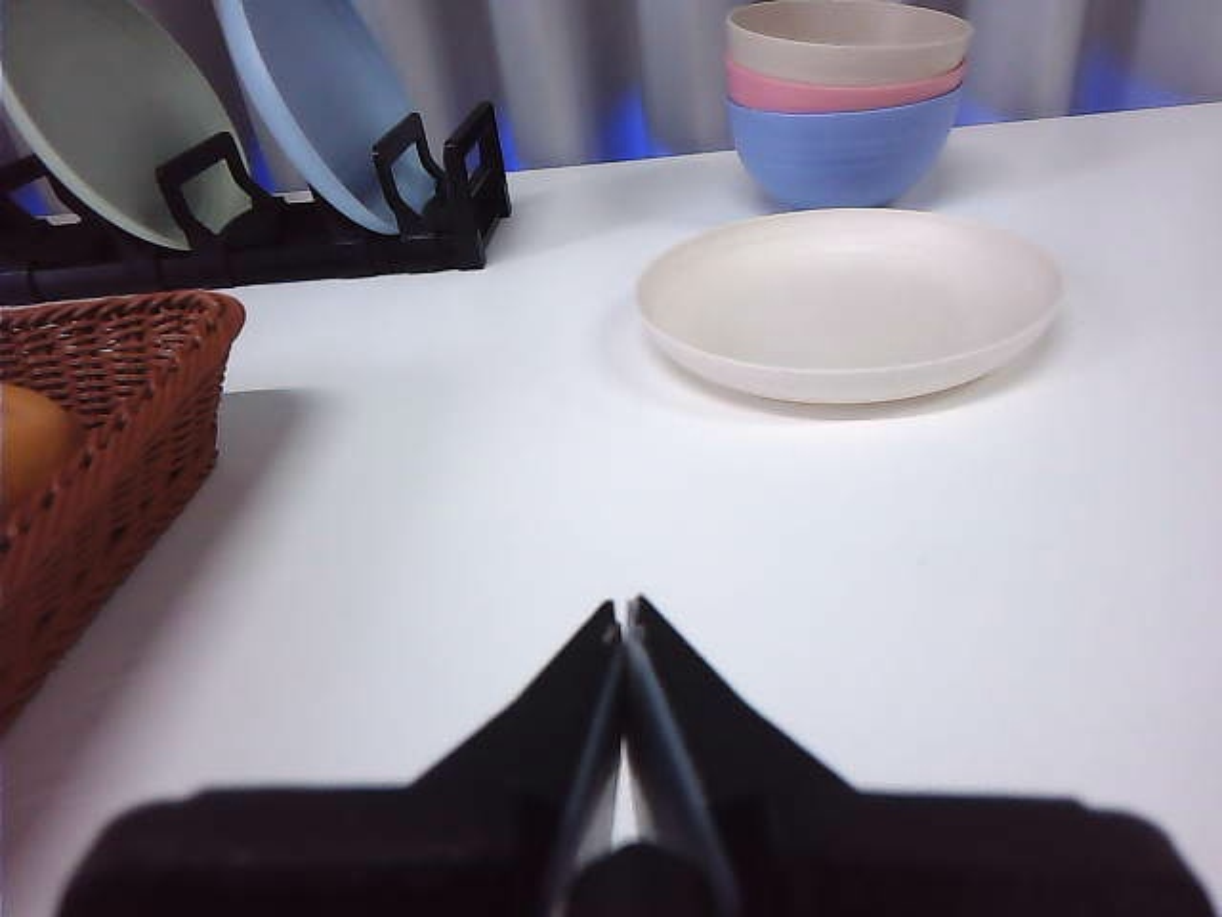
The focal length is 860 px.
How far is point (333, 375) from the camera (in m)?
0.455
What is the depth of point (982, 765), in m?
0.225
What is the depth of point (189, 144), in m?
0.624
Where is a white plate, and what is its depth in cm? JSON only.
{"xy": [833, 306], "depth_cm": 45.1}
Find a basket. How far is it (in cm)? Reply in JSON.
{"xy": [134, 363], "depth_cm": 38.5}
